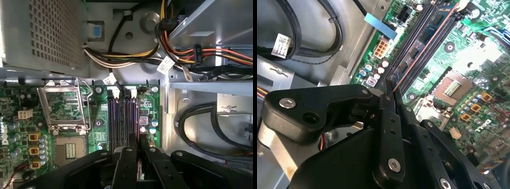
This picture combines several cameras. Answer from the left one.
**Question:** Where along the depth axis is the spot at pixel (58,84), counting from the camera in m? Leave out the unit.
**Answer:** 0.171

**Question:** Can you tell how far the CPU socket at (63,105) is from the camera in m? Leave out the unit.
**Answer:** 0.199

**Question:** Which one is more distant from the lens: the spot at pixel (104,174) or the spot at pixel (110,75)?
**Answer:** spot at pixel (110,75)

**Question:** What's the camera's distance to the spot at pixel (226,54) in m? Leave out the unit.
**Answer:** 0.187

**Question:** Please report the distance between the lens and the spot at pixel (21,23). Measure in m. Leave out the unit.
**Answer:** 0.065

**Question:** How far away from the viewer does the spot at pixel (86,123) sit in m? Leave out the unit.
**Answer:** 0.199

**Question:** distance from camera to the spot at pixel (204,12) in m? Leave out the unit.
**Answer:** 0.098

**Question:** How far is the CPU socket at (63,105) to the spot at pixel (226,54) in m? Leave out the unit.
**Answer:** 0.212

